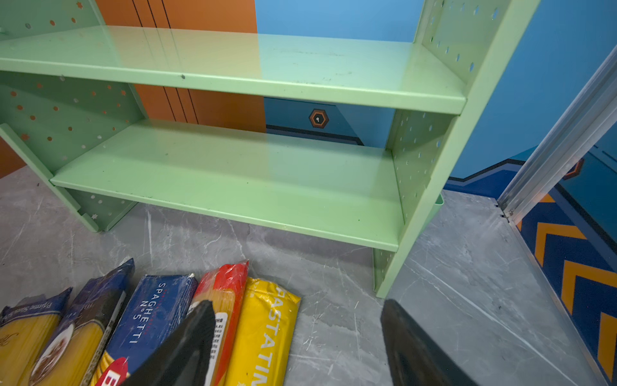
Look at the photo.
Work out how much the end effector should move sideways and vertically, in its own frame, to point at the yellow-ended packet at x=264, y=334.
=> 4.1 cm left / 17.7 cm down.
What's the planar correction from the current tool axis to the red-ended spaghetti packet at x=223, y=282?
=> 10.0 cm left / 15.0 cm down.
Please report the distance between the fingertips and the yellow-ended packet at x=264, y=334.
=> 20.5 cm.
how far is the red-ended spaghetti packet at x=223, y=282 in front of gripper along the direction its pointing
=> 14.4 cm.
